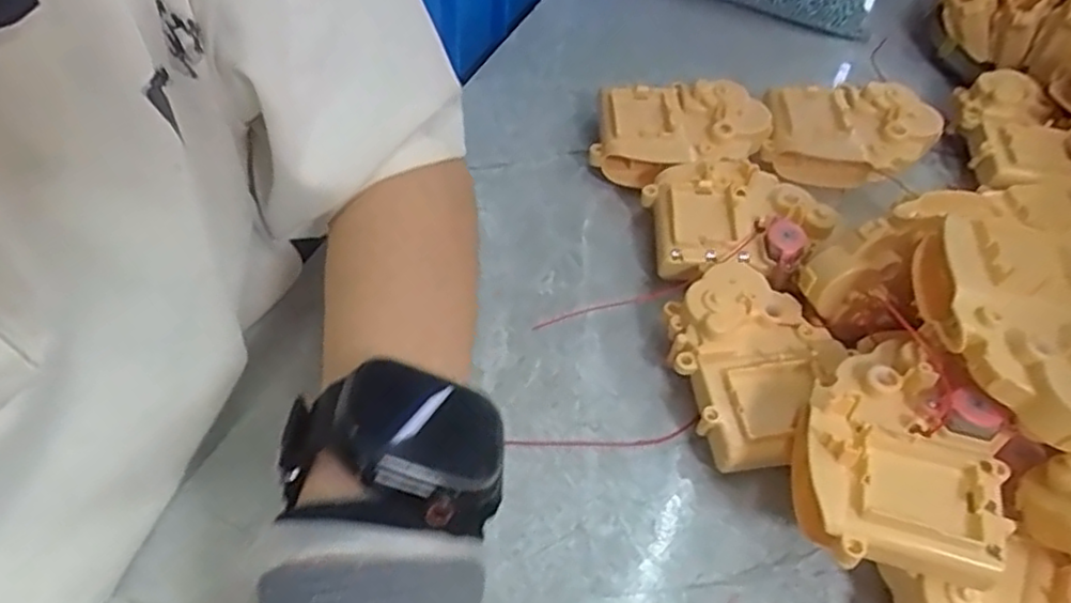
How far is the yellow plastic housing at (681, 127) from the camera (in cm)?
43.8
